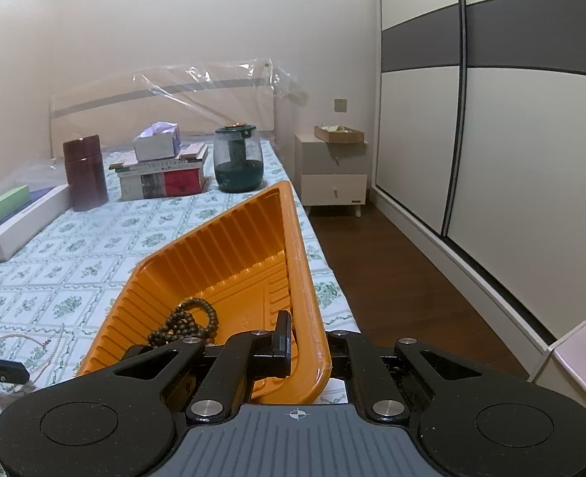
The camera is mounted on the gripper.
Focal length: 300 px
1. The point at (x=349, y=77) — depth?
71.8 in
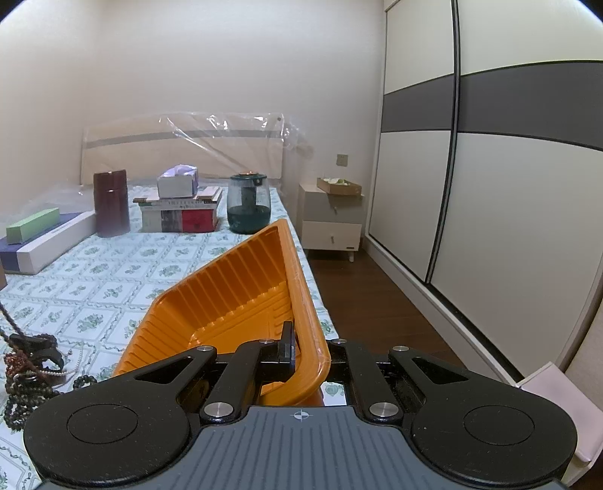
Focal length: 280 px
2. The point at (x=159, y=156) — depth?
67.1 in
